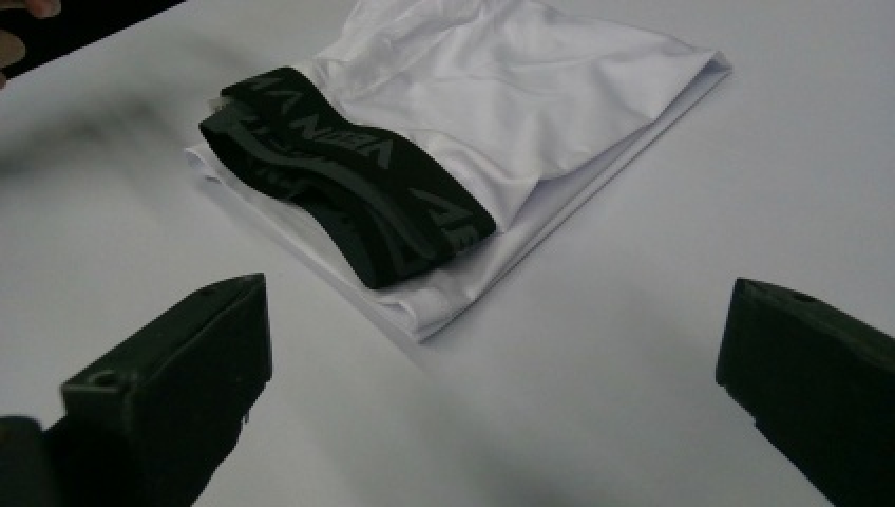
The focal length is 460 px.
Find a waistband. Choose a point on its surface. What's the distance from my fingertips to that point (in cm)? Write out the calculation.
Where the fingertips would meet: at (483, 280), depth ≈ 11.2 cm
Waistband: at (349, 176), depth ≈ 17.9 cm
Forward = object depth - fingertip depth = 17.9 - 11.2 = 6.7 cm
Right of the fingertips ≈ -4.7 cm
Down from the fingertips ≈ -3.6 cm
Distance = √(forward² + right² + down²) = √(6.7² + (-4.7)² + (-3.6)²) = 8.9 cm
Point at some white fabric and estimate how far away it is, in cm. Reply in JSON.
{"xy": [528, 85], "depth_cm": 25.3}
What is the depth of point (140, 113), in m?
0.329
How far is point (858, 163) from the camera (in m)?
0.178
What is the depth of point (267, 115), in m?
0.211
